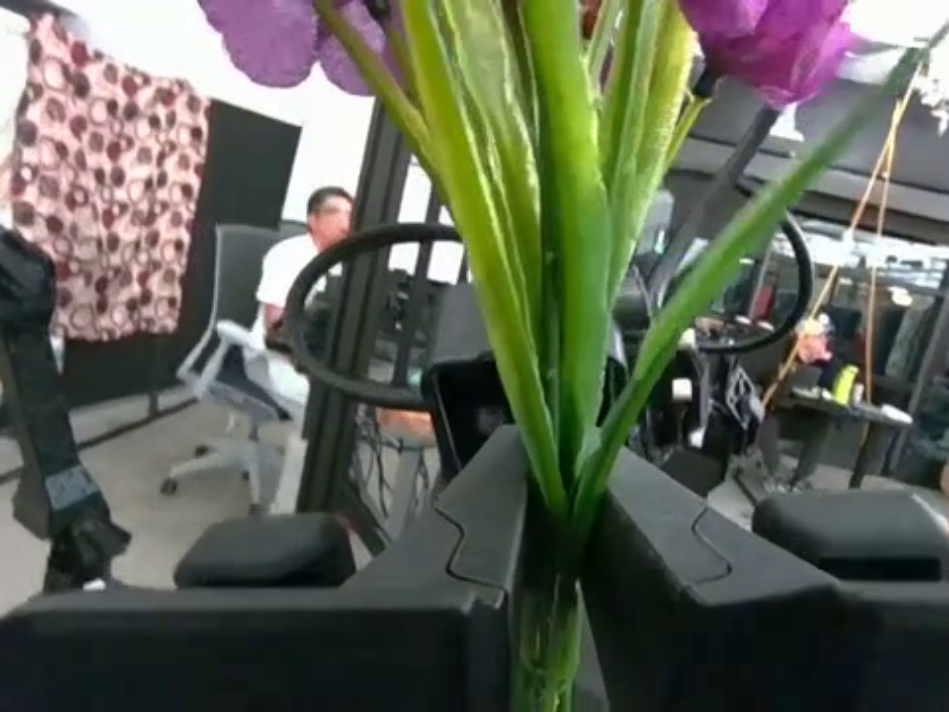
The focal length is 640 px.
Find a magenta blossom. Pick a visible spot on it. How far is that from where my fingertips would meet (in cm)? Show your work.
Where the fingertips would meet: pixel (562, 458), depth ≈ 10.9 cm
Magenta blossom: pixel (776, 42), depth ≈ 9.1 cm
Forward = object depth - fingertip depth = 9.1 - 10.9 = -1.8 cm
Right of the fingertips ≈ 2.9 cm
Down from the fingertips ≈ -6.2 cm
Straight-line distance = sqrt(forward^2 + right^2 + down^2) = sqrt((-1.8)^2 + 2.9^2 + (-6.2)^2) = 7.1 cm
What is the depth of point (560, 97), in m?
0.084
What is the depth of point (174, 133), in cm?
330.5
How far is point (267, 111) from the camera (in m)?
3.674
